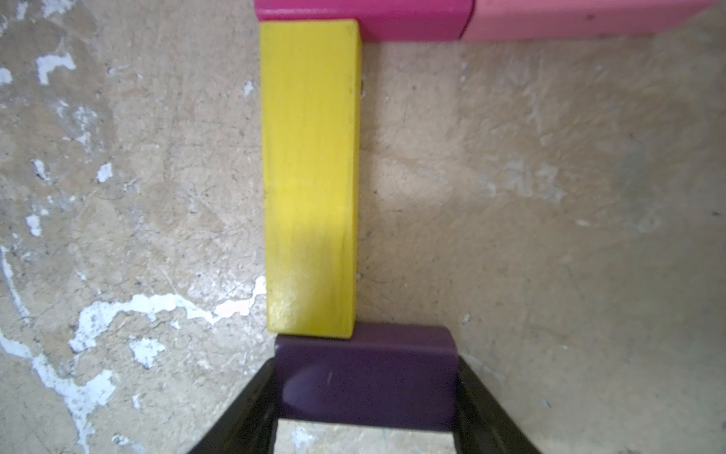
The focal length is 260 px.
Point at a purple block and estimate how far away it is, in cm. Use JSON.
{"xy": [379, 379], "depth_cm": 8.2}
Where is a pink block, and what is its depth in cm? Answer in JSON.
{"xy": [389, 19], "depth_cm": 7.2}
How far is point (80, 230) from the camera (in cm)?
10.2
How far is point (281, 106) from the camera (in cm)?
7.6
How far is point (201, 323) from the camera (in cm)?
10.3
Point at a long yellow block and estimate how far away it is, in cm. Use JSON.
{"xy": [308, 51], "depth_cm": 7.3}
